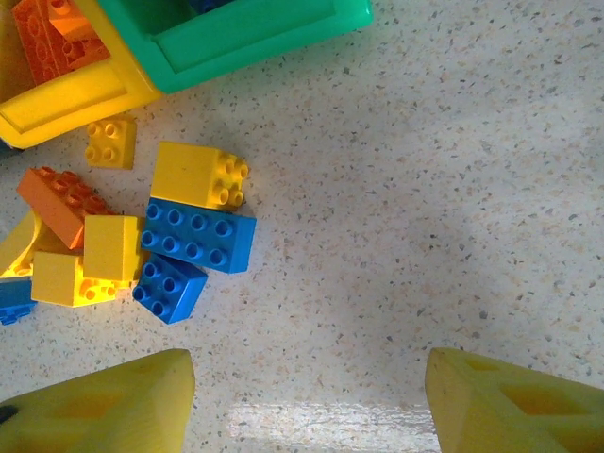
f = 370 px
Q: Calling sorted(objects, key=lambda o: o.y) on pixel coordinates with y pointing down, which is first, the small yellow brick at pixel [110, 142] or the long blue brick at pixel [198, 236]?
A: The small yellow brick.
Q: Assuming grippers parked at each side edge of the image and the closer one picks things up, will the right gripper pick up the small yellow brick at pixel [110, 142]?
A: No.
